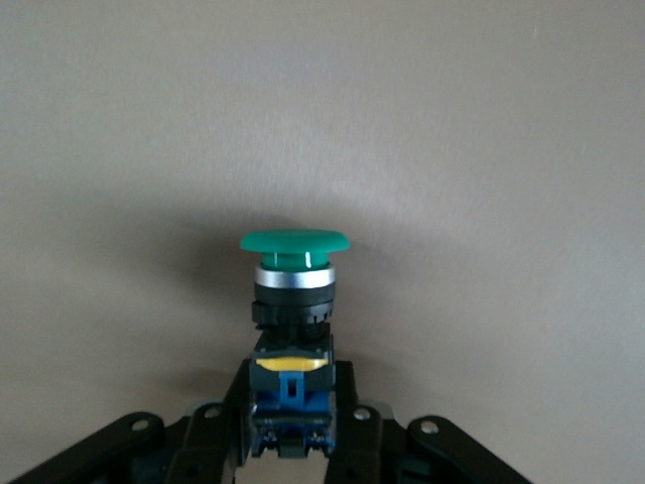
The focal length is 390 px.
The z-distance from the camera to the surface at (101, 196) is 15.3 centimetres.
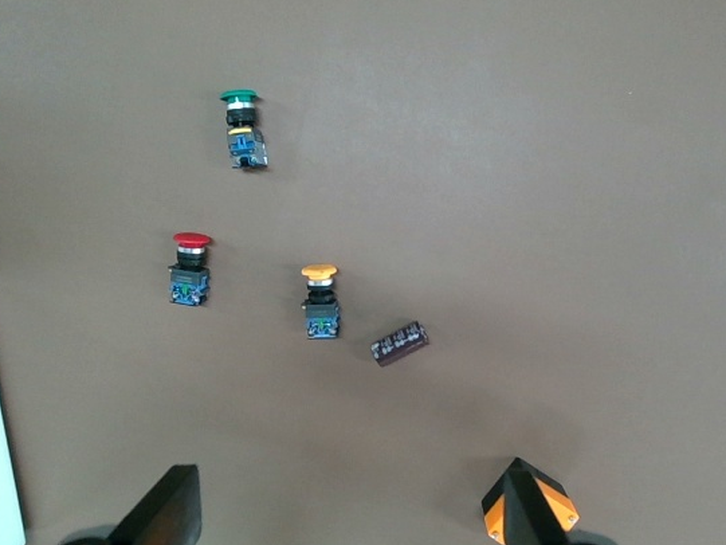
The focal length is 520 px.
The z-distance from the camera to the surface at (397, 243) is 58.4 centimetres.
